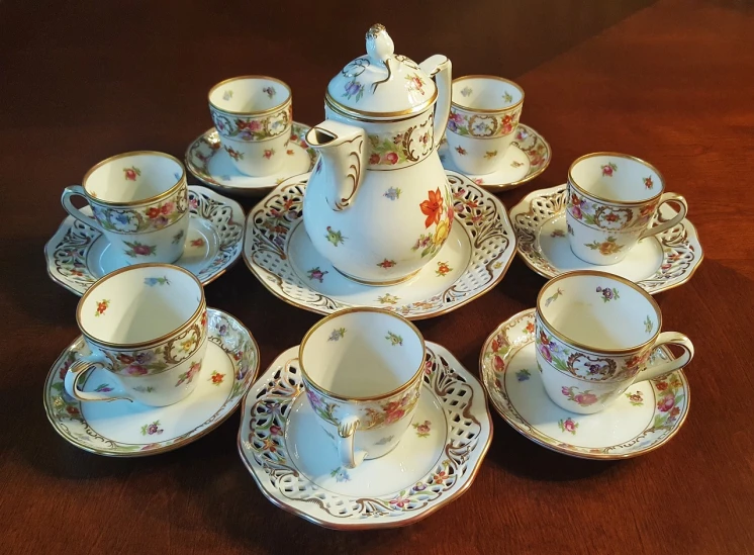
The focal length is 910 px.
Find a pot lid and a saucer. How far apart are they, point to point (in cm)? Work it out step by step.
Pot lid: pixel (381, 82), depth ≈ 49.7 cm
Saucer: pixel (409, 297), depth ≈ 55.1 cm
Offset across the image ≈ 12.0 cm
Depth offset = 55.1 - 49.7 = 5.4 cm
Distance = √(offset across the image² + depth offset²) = √(12.0² + 5.4²) = 13.2 cm
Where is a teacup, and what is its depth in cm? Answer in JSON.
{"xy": [363, 379], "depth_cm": 49.2}
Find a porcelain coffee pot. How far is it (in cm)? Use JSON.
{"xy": [380, 165], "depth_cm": 51.3}
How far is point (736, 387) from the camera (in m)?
0.508
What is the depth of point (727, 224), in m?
0.620
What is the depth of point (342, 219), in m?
0.527
